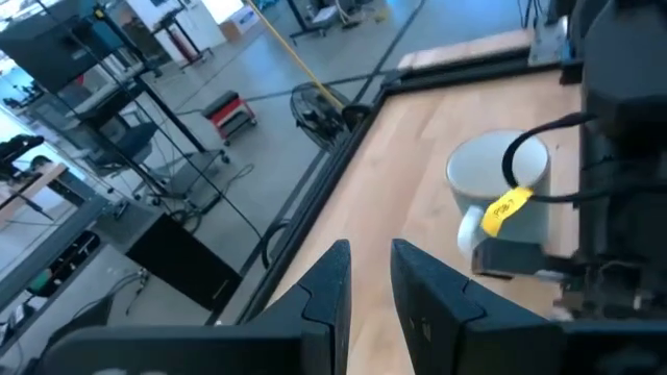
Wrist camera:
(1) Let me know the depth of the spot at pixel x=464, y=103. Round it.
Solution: Approx. 61 cm.
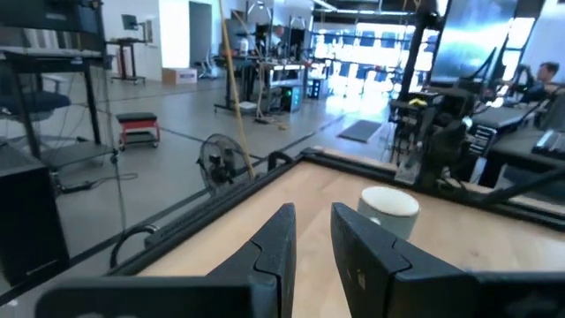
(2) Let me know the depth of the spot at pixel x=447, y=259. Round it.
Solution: Approx. 52 cm.
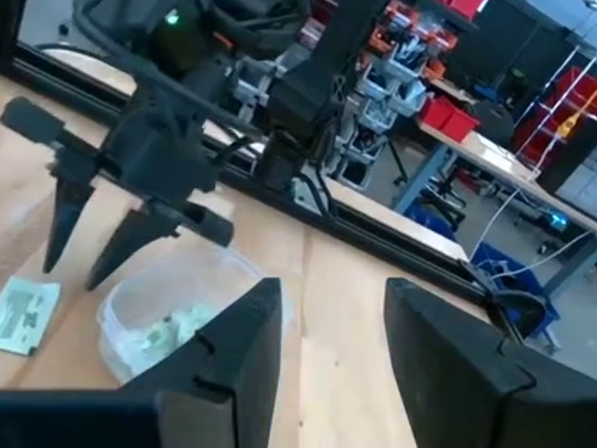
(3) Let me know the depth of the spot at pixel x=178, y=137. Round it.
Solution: Approx. 31 cm.
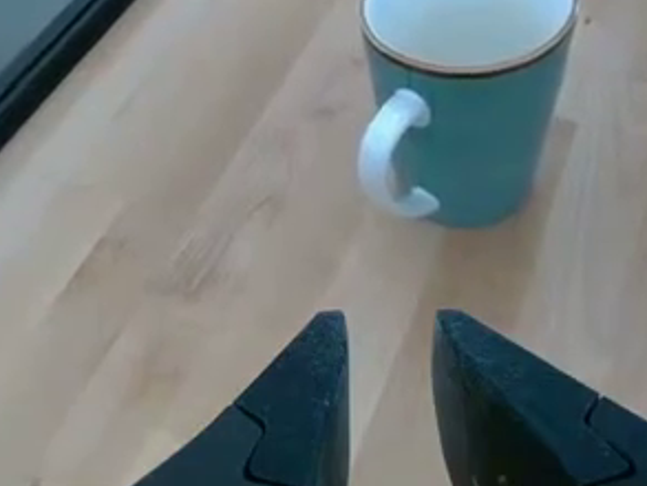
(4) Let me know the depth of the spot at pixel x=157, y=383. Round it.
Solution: Approx. 36 cm.
